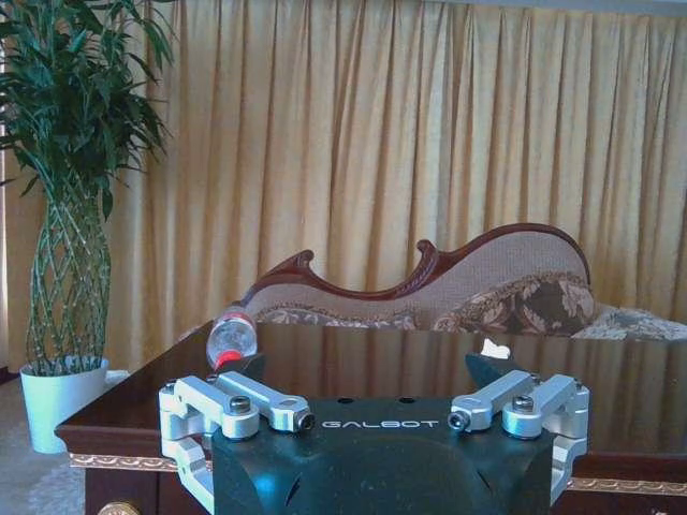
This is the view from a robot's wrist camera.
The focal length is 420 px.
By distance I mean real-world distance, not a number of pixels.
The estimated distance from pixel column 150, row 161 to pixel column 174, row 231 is 0.4 m.
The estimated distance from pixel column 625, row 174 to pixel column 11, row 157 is 3.5 m.
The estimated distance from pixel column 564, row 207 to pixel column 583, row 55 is 0.9 m.
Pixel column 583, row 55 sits 2.5 m from the camera.
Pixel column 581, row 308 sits 1.7 m from the camera.
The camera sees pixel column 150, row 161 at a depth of 2.4 m.
